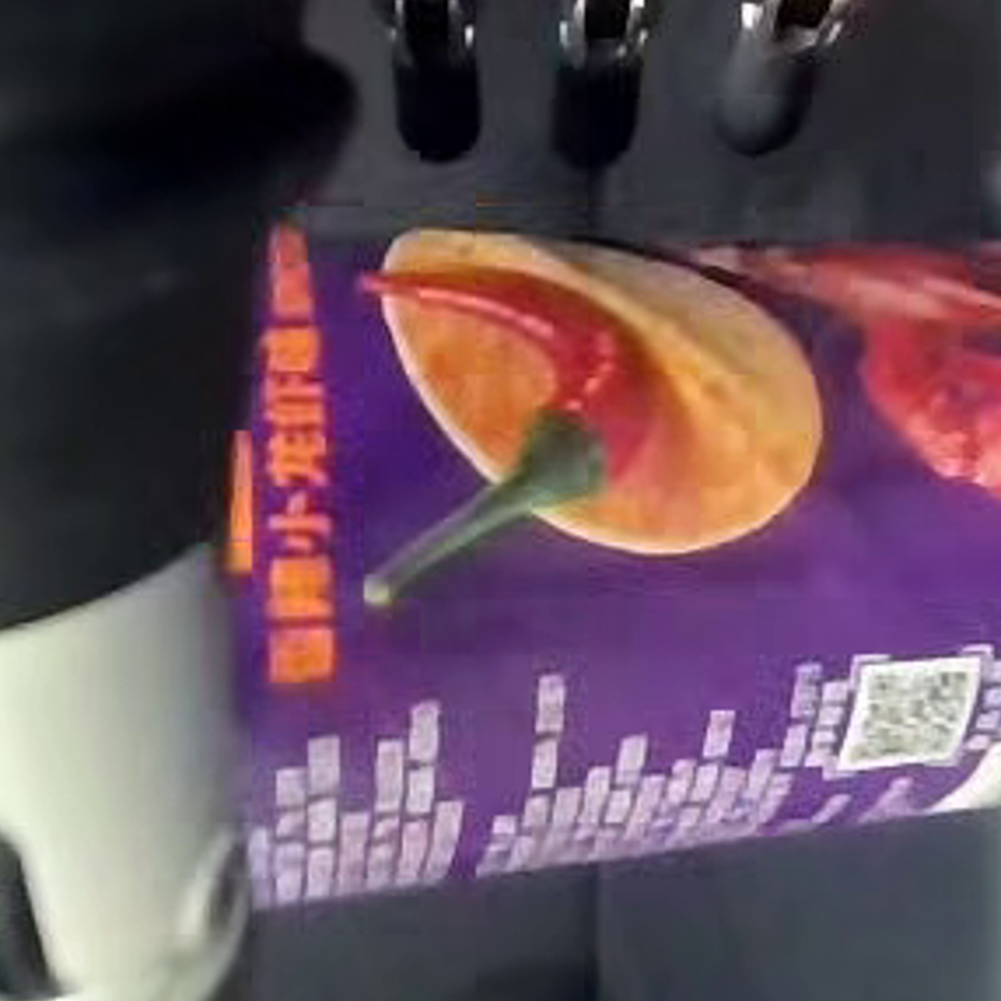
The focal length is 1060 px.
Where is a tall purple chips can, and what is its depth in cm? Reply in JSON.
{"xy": [635, 554], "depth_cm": 9.0}
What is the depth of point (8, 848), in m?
0.07
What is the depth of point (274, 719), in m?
0.08
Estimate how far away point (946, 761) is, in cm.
10.1
